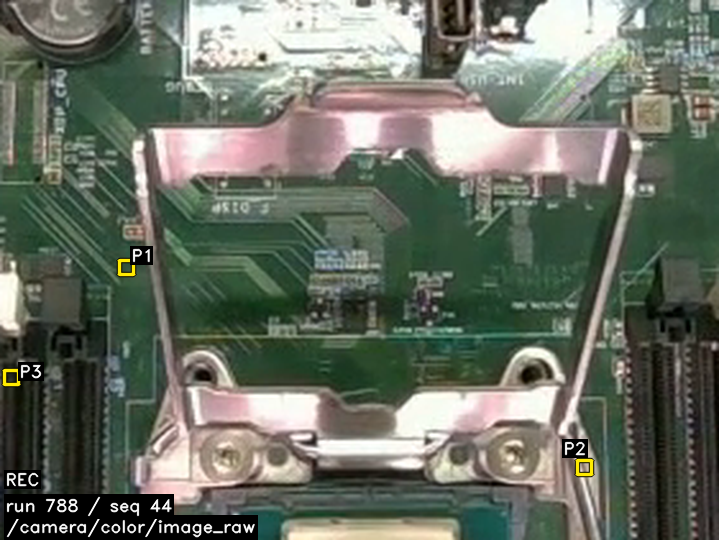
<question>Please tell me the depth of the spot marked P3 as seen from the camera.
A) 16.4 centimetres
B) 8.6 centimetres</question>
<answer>A)</answer>
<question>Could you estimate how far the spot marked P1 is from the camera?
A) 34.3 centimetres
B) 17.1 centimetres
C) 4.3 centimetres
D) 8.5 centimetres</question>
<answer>B)</answer>
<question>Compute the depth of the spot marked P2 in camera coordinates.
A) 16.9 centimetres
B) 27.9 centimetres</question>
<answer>A)</answer>
